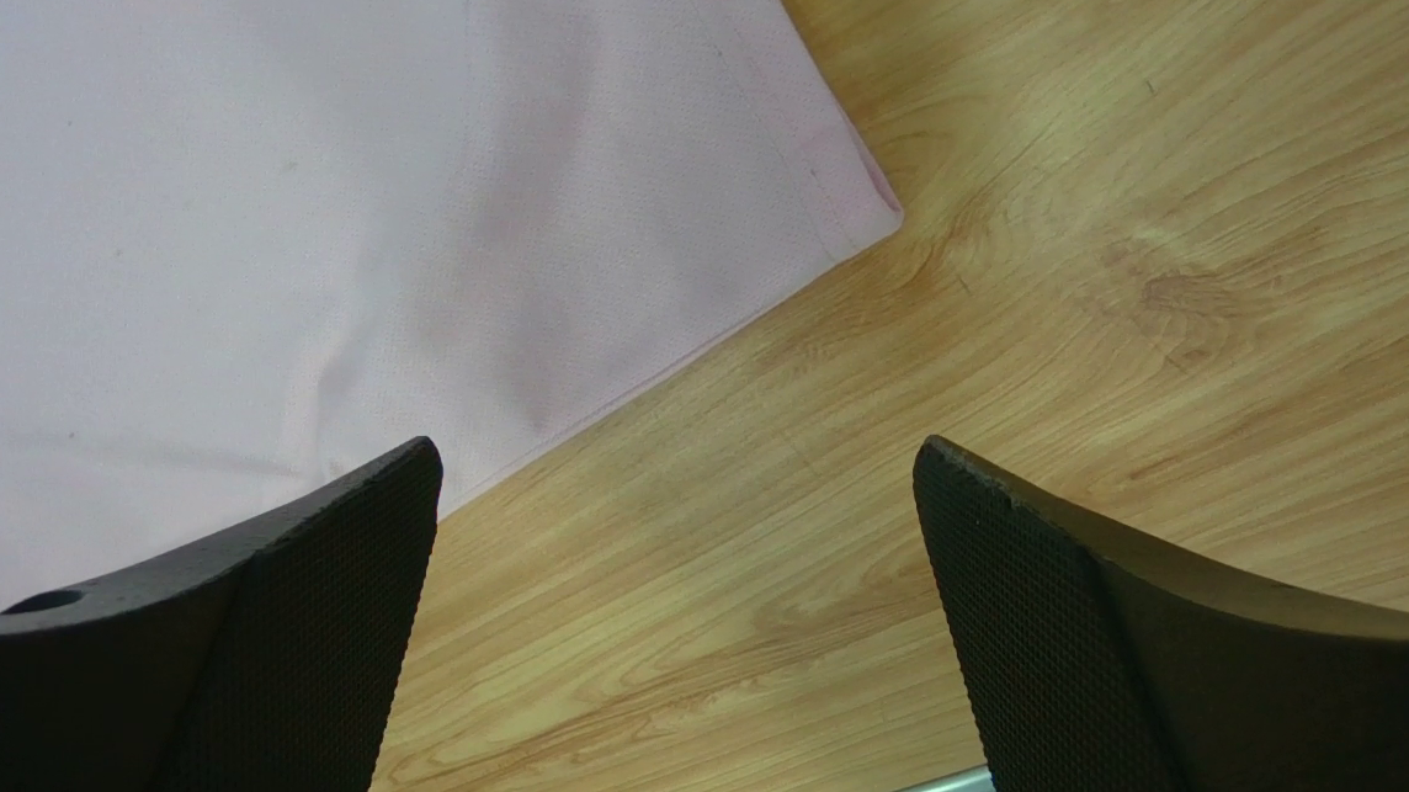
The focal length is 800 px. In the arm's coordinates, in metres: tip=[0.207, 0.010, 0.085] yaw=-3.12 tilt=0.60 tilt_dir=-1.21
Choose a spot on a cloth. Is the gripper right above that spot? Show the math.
Cloth: pixel (368, 177)
Where the gripper would land: (745, 333)
Error right in the picture ≈ -0.111 m
Error up in the picture ≈ 0.041 m
Picture right, in the arm's axes = (cos(yaw), sin(yaw)) = (cos(-3.12), sin(-3.12)) = (-1.000, -0.022)
Picture up, in the arm's axes = (-sin(yaw), cos(yaw)) = (0.022, -1.000)
Move = error right · picture right + error up · picture up = -0.111 · (-1.000, -0.022) + 0.041 · (0.022, -1.000) = (0.112, -0.039) m
New position = tip + move = (0.207, 0.010) + (0.112, -0.039) = (0.319, -0.029) m
Distance to move = √(0.112² + (-0.039)²) = 0.119 m
Lined up (within 0.02 m)? 0.119 ≥ 0.02, so no
